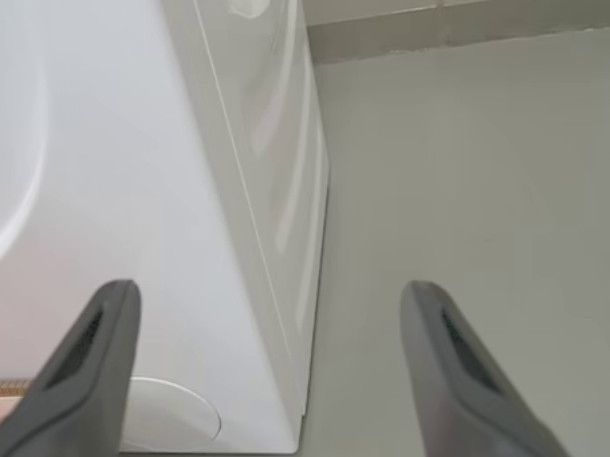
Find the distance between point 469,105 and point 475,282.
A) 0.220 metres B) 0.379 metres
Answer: B
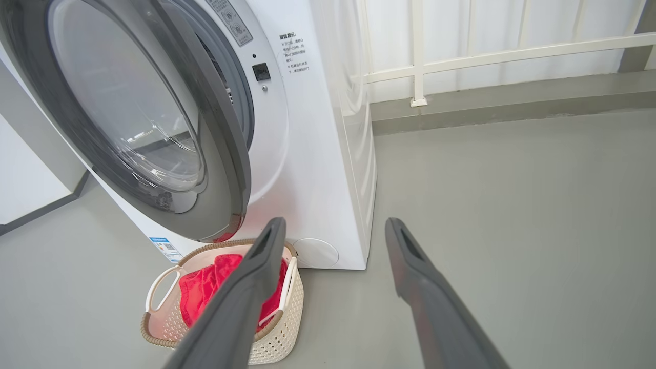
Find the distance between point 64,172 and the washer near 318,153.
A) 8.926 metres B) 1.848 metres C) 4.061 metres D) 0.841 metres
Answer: B
